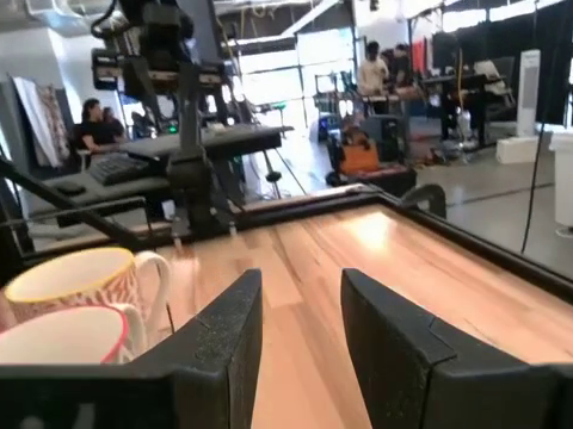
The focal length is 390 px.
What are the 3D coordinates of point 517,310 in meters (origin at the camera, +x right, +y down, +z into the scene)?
(0.242, 0.101, 0.414)

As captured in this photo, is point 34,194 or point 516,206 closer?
point 34,194

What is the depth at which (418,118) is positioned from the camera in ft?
17.469

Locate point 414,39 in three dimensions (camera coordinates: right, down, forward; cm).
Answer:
(161.5, -220.5, 494.8)

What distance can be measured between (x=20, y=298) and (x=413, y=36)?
5.527 metres

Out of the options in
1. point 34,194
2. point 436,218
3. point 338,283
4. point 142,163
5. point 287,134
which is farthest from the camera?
point 287,134

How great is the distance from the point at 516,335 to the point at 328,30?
522.2 centimetres

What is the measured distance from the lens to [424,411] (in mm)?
63

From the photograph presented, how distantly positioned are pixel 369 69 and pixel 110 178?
4.518m

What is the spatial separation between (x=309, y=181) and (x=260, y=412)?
4.480 meters

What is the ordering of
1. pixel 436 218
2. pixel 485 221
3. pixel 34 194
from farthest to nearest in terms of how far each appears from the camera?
1. pixel 485 221
2. pixel 34 194
3. pixel 436 218

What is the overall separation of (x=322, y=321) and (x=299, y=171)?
470.0 cm

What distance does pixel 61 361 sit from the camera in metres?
0.204

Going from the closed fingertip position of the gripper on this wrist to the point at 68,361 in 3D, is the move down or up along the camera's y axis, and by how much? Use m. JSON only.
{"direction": "down", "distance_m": 0.061}

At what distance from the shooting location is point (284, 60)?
494.2 cm

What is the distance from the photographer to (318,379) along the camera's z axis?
349 millimetres

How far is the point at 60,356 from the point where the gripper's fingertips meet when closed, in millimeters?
171

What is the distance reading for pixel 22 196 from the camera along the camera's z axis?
71.1 cm

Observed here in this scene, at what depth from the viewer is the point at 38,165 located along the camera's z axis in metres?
4.632

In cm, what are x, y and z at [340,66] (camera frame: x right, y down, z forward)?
(70.1, -193.2, 507.2)

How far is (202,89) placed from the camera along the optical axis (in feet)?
1.909

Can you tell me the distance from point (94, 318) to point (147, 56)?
0.429m

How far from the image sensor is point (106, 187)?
1.056 m

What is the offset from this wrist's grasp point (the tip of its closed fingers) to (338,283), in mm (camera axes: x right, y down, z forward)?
(63, 72, 408)

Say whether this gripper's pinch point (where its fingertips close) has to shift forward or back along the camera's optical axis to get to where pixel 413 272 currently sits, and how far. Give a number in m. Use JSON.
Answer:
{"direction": "forward", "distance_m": 0.409}

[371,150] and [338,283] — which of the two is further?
[371,150]

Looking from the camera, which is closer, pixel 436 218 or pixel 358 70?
pixel 436 218
